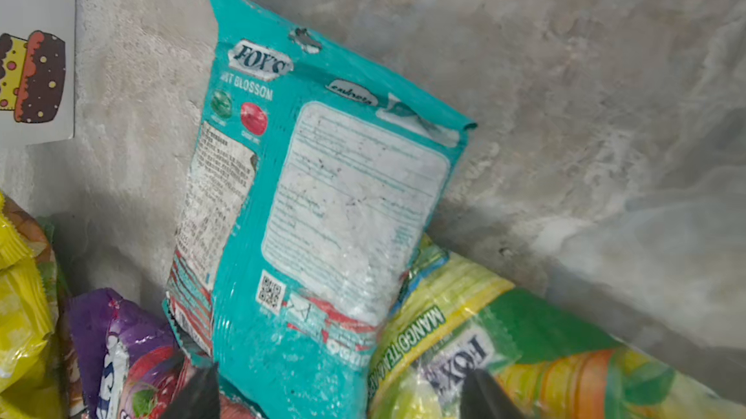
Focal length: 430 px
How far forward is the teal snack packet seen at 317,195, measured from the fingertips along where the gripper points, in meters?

0.067 m.

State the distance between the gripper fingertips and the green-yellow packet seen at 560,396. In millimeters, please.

65 mm.

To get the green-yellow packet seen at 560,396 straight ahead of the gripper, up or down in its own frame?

Down.

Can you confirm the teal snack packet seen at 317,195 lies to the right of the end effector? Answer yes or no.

No.

